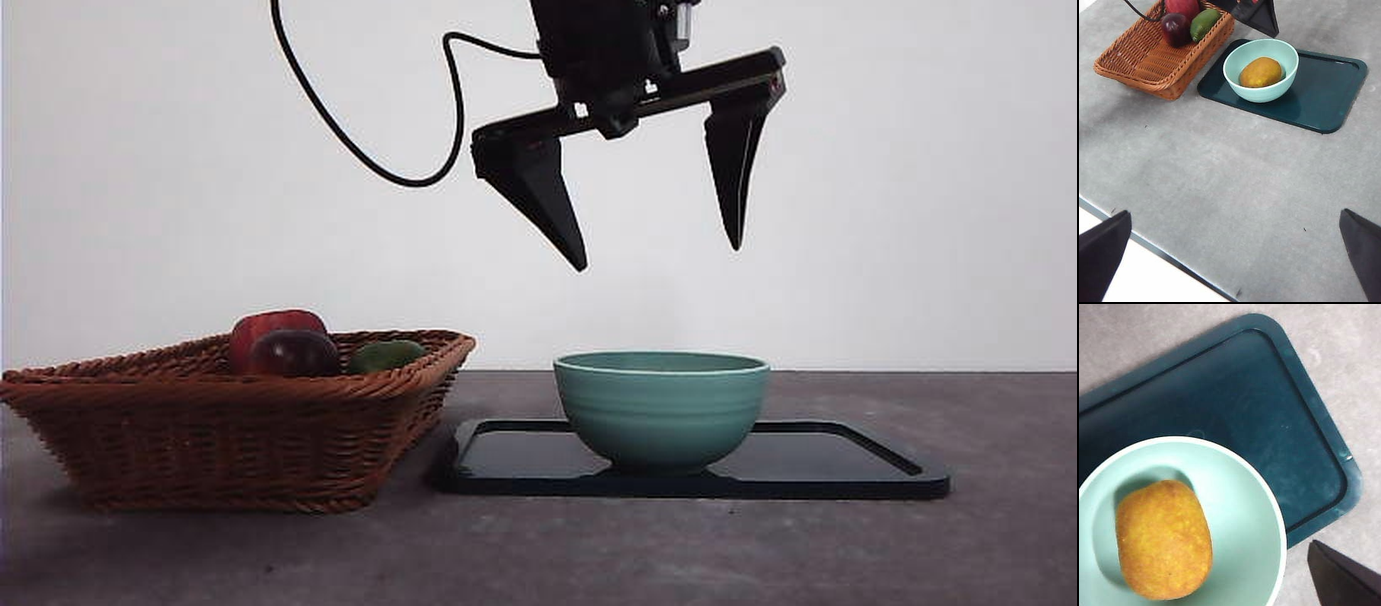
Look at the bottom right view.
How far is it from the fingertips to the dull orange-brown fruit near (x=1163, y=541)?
3.0 inches.

